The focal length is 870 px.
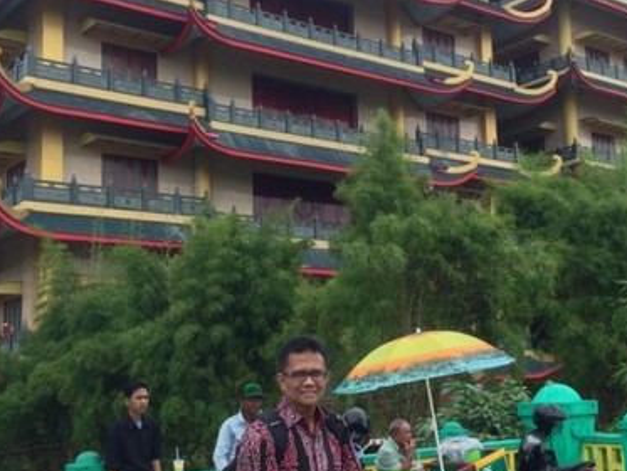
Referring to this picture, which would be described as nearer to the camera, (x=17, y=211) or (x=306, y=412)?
(x=306, y=412)

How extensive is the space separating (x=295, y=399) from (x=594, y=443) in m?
6.19

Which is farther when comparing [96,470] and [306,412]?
[96,470]

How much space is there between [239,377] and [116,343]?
7.00 feet

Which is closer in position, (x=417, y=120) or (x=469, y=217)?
(x=469, y=217)

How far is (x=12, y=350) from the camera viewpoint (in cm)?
1623

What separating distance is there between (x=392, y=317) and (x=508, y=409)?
5.97 feet

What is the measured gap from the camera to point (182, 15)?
1989 centimetres

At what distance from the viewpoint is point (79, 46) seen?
1989 centimetres

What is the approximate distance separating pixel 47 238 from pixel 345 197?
761cm

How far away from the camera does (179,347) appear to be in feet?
33.1

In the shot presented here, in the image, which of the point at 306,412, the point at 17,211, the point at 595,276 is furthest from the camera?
the point at 17,211

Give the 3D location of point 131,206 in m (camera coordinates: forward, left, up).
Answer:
(18.36, 3.73, 0.61)

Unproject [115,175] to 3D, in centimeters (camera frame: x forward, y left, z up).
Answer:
(1993, 442, 134)

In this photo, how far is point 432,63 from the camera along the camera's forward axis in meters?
24.5

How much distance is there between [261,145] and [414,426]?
11336mm

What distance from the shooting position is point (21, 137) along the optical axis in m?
20.2

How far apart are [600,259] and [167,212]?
946 centimetres

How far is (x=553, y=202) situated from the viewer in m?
13.6

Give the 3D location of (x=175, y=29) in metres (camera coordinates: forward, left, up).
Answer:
(20.67, 3.20, 4.81)

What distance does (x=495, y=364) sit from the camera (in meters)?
6.58

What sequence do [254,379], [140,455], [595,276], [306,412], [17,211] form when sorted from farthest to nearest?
[17,211], [595,276], [254,379], [140,455], [306,412]

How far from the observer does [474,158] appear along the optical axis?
22.7 meters
